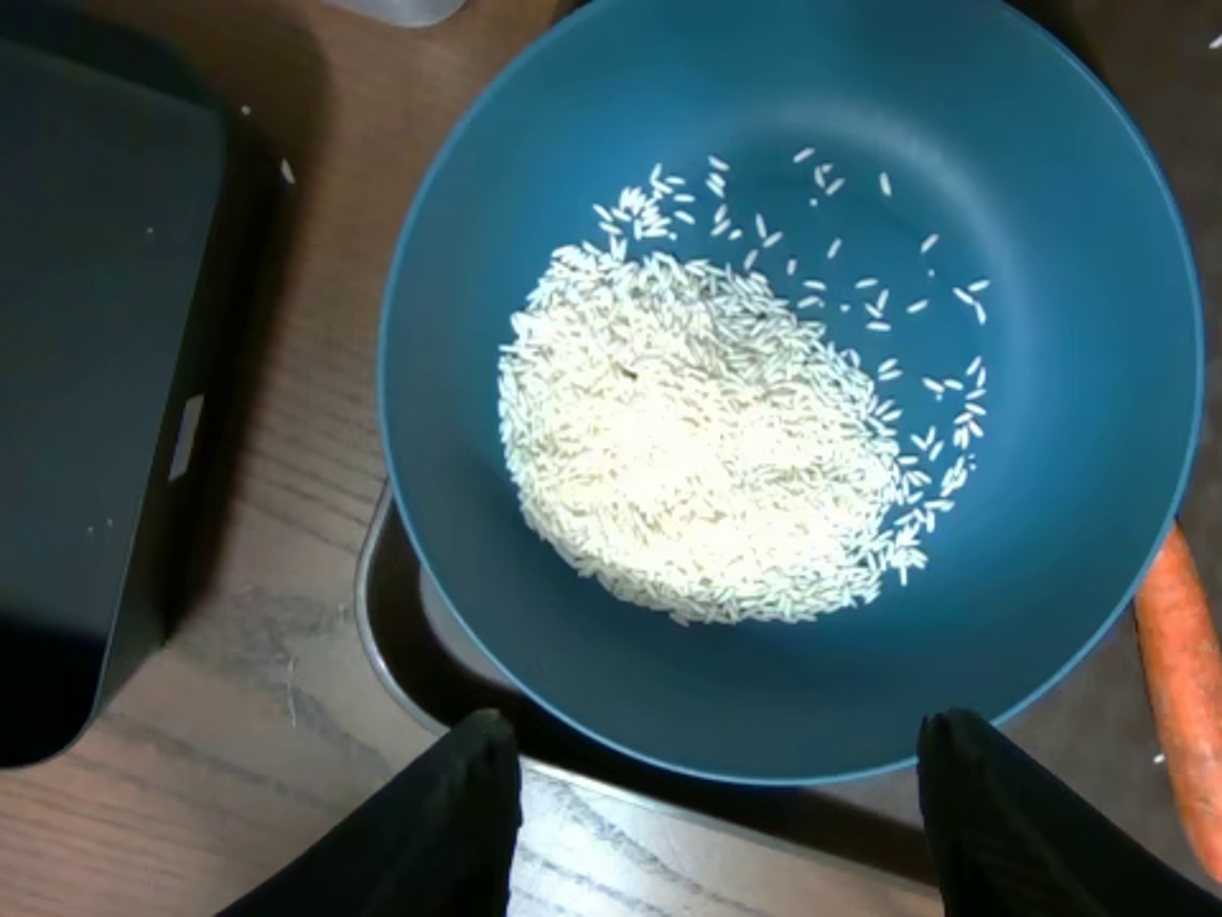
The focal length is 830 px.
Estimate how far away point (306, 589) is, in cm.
24.7
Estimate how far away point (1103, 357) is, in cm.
22.4
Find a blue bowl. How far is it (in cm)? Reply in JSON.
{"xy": [933, 92], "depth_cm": 21.4}
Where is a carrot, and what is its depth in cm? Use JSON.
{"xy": [1215, 765], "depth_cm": 25.1}
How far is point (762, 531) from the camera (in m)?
0.243
